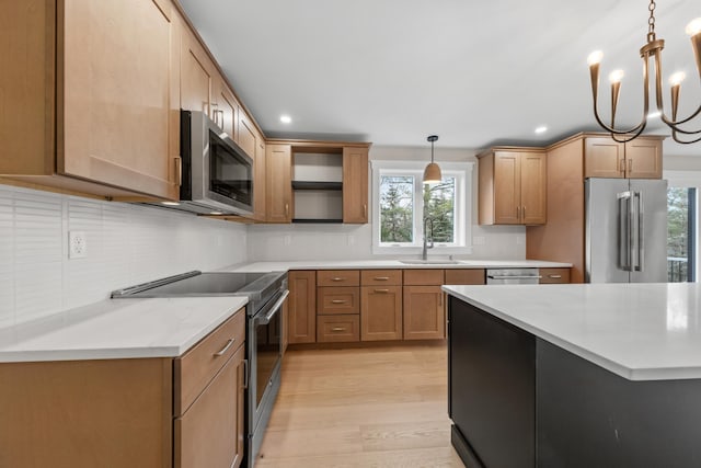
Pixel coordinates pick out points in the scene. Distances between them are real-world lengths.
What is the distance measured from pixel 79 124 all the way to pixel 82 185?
30 cm

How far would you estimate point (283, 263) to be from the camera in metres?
3.17

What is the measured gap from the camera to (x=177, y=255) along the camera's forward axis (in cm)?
193

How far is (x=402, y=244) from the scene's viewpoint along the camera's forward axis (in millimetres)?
3674

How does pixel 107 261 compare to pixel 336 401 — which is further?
pixel 336 401

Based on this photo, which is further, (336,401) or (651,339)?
(336,401)

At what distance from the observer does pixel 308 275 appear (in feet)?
9.36

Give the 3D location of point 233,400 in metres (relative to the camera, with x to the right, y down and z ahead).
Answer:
(-0.51, 0.73, 1.24)

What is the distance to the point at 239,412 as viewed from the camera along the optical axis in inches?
51.3

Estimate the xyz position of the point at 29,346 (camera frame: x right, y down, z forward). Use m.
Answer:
(-0.86, 0.30, 0.76)

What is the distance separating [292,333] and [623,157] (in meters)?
3.85

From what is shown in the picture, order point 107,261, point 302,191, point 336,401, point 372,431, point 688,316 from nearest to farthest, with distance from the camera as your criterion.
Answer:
point 688,316, point 107,261, point 372,431, point 336,401, point 302,191

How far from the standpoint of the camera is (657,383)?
0.97 metres

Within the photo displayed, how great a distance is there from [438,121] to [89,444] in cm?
313

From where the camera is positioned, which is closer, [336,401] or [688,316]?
[688,316]

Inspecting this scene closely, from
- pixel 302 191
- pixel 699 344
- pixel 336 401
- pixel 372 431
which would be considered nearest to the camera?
pixel 699 344

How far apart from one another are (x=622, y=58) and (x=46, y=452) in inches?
130

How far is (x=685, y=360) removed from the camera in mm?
660

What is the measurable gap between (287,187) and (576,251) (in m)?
3.14

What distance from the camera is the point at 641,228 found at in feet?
9.18

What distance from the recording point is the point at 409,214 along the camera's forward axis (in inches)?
146

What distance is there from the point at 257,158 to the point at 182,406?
2.32m

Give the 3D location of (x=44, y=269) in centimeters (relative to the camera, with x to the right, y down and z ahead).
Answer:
(-111, 13, 103)
